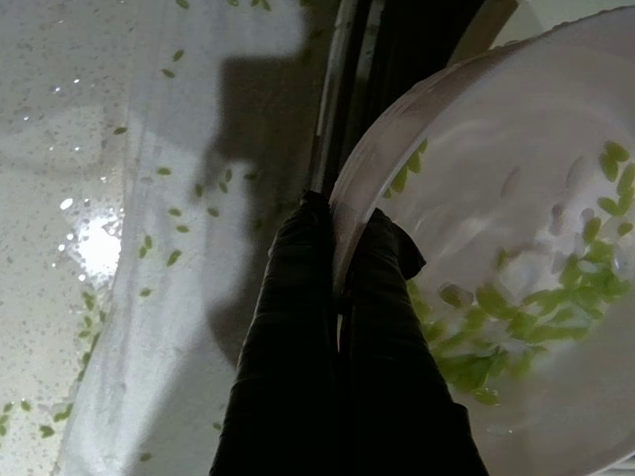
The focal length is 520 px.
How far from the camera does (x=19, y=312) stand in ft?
1.062

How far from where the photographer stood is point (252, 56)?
0.332 metres

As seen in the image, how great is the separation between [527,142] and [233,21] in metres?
0.231

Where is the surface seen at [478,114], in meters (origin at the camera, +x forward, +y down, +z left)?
(0.146, -0.033, -0.043)

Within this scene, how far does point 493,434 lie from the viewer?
0.525 ft

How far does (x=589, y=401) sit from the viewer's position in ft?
0.527

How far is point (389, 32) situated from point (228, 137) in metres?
0.171

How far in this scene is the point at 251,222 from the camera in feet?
1.152

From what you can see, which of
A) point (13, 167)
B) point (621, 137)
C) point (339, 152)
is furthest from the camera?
point (13, 167)

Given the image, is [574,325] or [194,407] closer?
[574,325]

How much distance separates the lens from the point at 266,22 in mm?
330

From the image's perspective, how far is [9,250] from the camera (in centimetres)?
31.5

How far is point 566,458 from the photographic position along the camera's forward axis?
0.506 ft

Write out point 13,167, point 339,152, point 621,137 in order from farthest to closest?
point 13,167 > point 339,152 > point 621,137

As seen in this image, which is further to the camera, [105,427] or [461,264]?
[105,427]

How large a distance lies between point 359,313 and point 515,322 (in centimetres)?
8.7

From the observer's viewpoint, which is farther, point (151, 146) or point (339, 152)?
point (151, 146)

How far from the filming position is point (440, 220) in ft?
0.519

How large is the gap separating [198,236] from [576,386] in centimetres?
24.4

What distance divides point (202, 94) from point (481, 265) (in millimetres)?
229

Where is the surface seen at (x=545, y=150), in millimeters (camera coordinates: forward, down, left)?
(155, -25, -65)

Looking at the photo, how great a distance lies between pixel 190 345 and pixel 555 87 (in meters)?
0.282

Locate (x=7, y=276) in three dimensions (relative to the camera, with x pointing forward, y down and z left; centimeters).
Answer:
(31.8, 2.5, 19.7)
